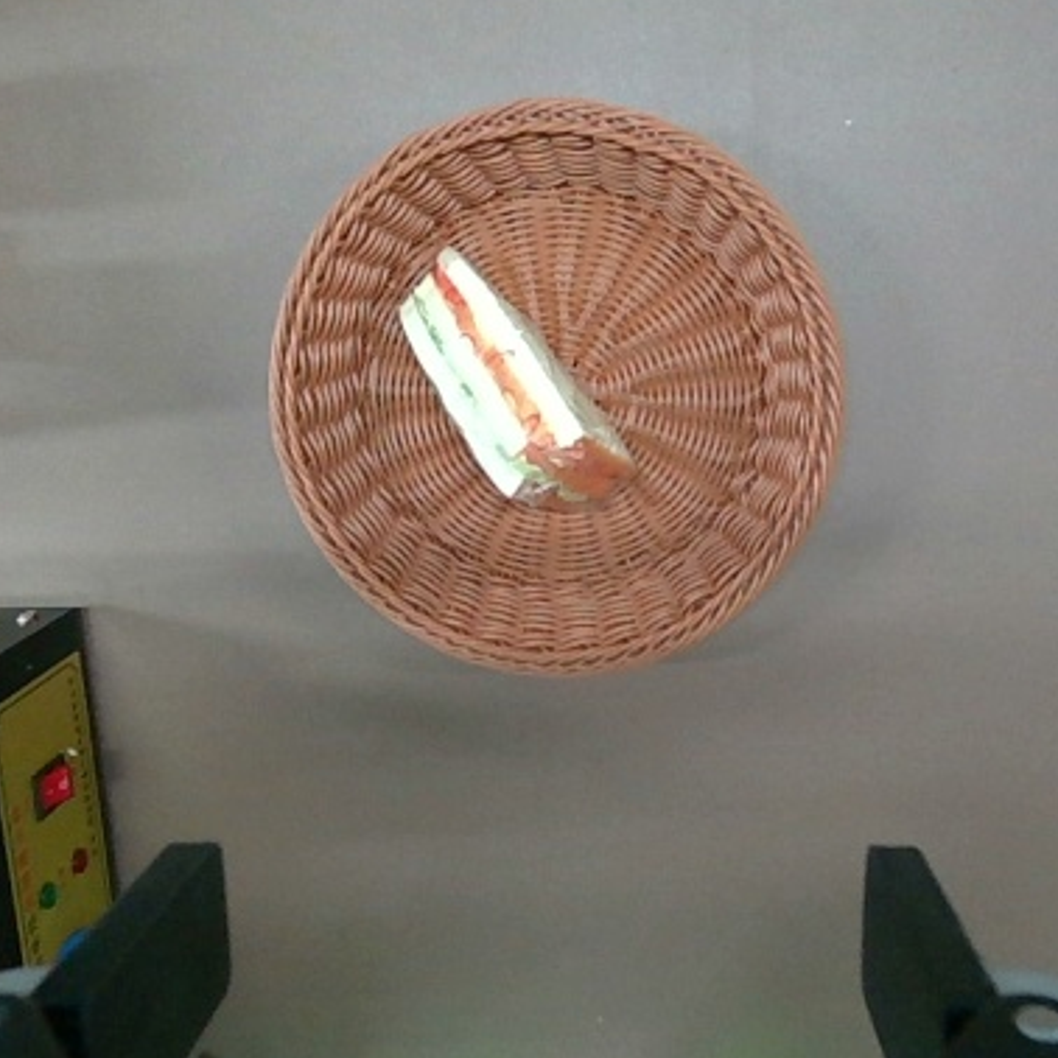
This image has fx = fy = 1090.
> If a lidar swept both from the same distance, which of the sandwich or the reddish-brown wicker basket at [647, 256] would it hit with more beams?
the reddish-brown wicker basket
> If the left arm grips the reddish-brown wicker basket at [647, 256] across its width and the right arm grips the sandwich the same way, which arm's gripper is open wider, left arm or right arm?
left arm
